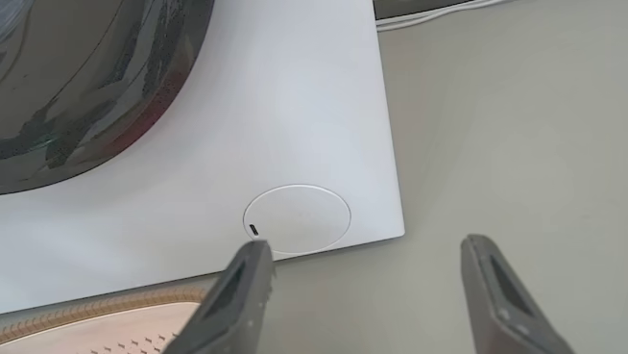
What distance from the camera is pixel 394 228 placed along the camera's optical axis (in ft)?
1.652

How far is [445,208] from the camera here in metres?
0.533

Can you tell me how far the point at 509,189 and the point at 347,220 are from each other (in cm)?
19.9

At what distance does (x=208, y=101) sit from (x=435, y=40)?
1.659 ft

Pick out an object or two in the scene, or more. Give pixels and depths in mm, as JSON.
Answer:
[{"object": "white front-loading washer", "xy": [291, 64], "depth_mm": 341}]

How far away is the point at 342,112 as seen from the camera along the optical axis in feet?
1.238

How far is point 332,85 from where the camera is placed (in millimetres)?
358

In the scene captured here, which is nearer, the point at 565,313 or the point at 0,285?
the point at 565,313

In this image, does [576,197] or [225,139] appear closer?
[225,139]

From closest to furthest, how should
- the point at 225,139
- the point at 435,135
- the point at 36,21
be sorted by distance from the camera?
the point at 36,21, the point at 225,139, the point at 435,135

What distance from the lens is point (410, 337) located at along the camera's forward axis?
0.444 m

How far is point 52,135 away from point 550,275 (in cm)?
44.9

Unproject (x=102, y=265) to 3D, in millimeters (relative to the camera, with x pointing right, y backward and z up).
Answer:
(-223, -515, -94)

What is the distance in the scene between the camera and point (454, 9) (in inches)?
31.78

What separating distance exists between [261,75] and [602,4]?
65.4 centimetres

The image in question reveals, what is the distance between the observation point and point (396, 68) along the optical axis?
72.5 centimetres

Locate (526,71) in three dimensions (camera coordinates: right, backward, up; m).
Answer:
(0.308, -0.647, 0.151)

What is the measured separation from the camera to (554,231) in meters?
0.477
